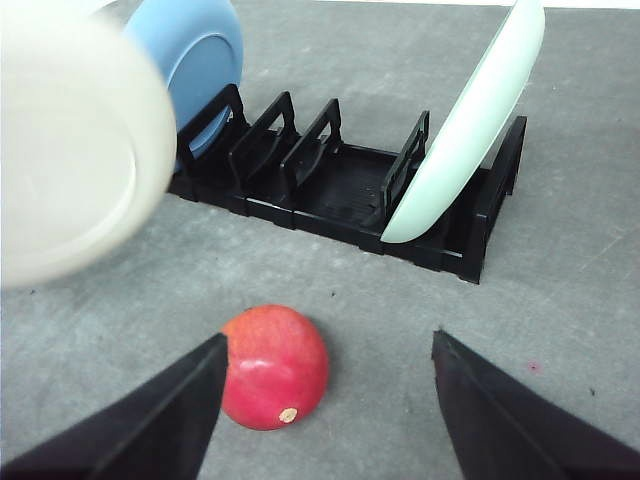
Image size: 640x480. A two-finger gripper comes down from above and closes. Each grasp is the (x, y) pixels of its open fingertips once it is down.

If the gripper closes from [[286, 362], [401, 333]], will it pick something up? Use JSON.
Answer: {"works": false, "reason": "finger_hits_object"}

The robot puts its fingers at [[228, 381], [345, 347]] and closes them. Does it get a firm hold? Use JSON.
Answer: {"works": true}

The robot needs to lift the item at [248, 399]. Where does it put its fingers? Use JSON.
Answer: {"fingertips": [[219, 404], [334, 328]]}

